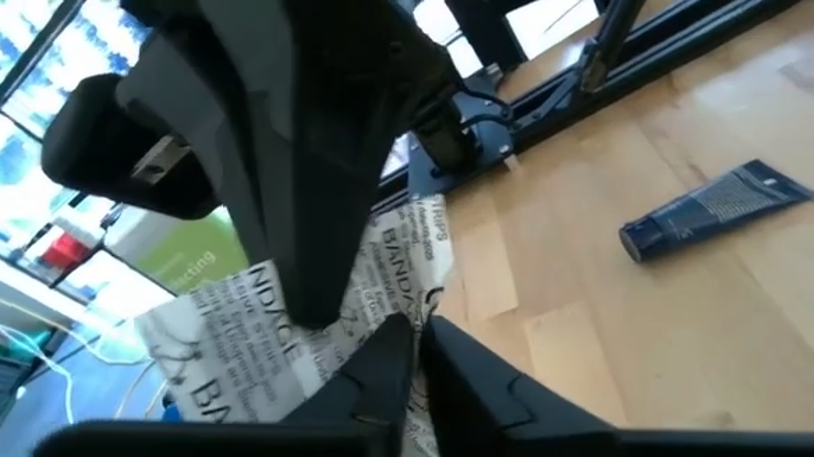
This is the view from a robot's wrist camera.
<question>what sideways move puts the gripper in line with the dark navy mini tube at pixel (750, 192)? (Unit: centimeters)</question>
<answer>right 23.4</answer>
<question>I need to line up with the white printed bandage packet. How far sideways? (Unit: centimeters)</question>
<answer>left 3.8</answer>
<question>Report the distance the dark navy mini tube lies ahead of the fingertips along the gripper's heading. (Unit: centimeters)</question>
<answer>18.9</answer>
